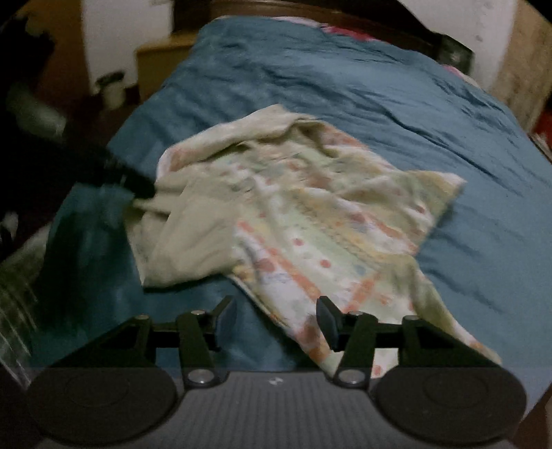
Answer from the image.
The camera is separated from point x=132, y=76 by 61 inches.
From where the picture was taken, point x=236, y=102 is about 19 inches away.
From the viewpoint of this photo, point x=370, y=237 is 9 inches away.
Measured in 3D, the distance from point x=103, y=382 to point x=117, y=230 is 9 inches.
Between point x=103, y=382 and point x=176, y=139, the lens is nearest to point x=103, y=382.
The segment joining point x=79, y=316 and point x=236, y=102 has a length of 19 inches.
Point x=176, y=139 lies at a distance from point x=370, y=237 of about 12 inches.
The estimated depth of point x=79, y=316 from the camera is 6 inches.
